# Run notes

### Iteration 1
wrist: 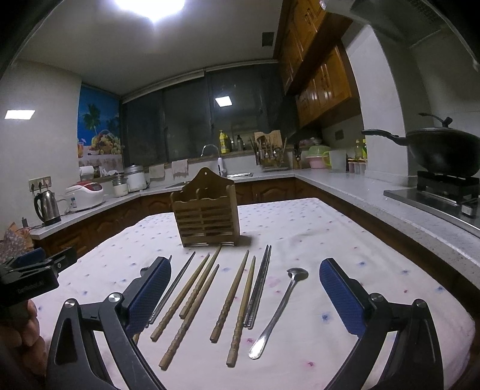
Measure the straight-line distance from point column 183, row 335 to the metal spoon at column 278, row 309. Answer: roughly 12 centimetres

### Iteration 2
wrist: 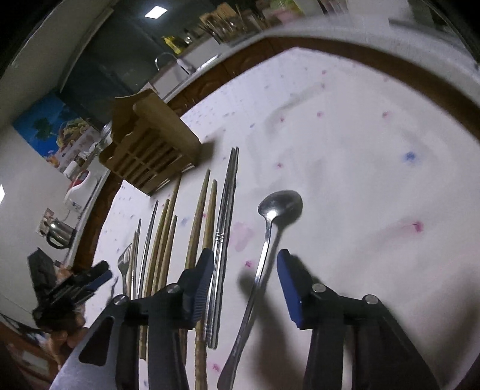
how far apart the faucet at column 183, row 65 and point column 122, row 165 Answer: Roughly 153 centimetres in a straight line.
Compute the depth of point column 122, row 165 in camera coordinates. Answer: Roughly 27 centimetres from the viewpoint.
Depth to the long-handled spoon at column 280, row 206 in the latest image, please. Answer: Somewhere near 14 centimetres.
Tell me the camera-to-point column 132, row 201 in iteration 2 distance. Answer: Looks like 41 centimetres.
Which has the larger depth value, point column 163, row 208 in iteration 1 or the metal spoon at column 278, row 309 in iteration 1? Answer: That would be point column 163, row 208 in iteration 1.
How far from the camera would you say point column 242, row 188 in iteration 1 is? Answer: Depth: 151 centimetres.
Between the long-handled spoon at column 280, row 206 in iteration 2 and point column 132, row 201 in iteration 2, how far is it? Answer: Approximately 40 centimetres.
